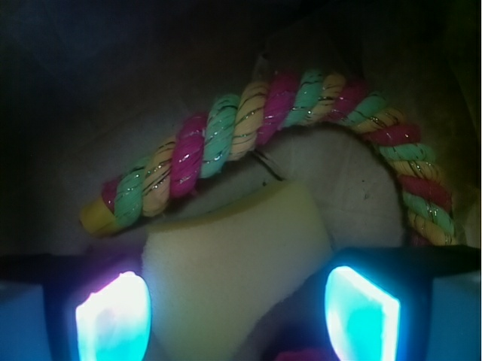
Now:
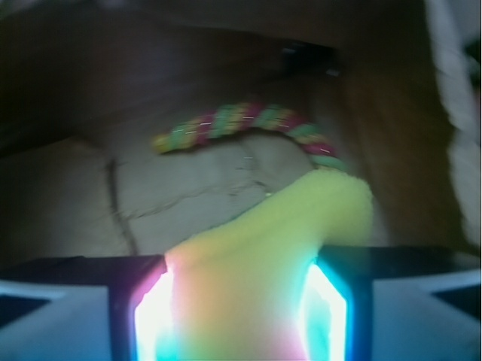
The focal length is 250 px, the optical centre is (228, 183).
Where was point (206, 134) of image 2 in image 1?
[191, 177]
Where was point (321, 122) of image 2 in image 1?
[387, 85]
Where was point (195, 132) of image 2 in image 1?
[167, 181]
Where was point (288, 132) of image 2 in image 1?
[342, 120]
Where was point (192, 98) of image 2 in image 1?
[137, 98]
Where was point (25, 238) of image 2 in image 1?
out of view
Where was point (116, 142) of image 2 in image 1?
[16, 238]
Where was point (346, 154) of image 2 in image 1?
[435, 132]
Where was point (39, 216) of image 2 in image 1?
out of view
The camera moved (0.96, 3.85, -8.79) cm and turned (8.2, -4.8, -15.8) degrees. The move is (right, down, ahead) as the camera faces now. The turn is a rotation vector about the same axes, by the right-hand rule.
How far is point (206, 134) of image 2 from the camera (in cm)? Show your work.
In image 1: (191, 177)
Lens distortion: small
With the camera's turn undone = (191, 177) rotated by (-8.2, 4.8, 15.8) degrees = (210, 205)
Shift in y = 205 − 134 = 71 px
Pixels from centre = 205 − 183 = 22 px
Depth = (focal length × move down − pixels from centre × move ahead) ÷ shift = (250 × 3.85 − 22 × (-8.79)) ÷ 71 = (962.5 − (-193.38)) ÷ 71 = 1155.88 ÷ 71 = 16.3 cm
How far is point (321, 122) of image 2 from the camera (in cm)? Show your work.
In image 1: (387, 85)
Lens distortion: too large to triangulate
Depth ≈ 18.1 cm
